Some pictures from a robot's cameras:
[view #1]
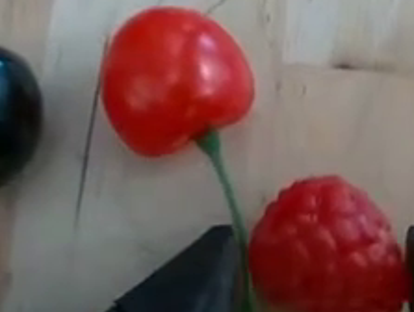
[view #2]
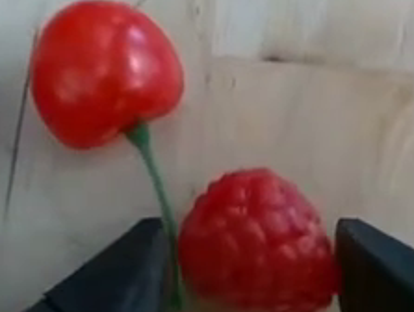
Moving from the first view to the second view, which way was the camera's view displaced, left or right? Right.
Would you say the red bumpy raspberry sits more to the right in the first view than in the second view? Yes.
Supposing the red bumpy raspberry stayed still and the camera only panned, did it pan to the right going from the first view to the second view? Yes.
